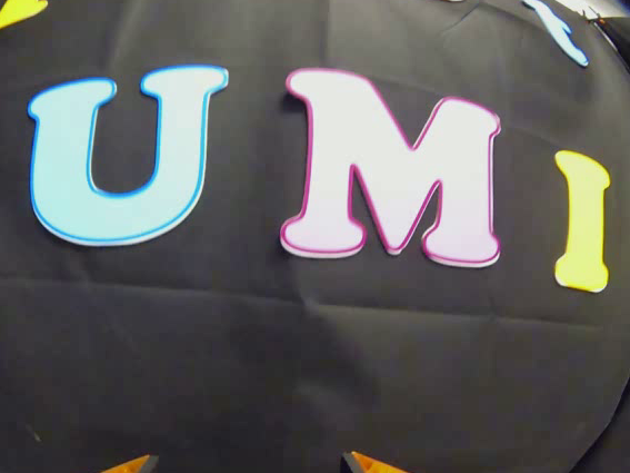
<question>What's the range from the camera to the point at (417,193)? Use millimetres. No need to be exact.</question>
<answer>543</answer>
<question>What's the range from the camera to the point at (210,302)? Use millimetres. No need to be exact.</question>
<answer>501</answer>
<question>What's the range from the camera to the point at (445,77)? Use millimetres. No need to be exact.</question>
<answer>551</answer>
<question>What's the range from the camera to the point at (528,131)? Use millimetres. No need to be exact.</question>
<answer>570</answer>
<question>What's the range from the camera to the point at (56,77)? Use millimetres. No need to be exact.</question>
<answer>463</answer>
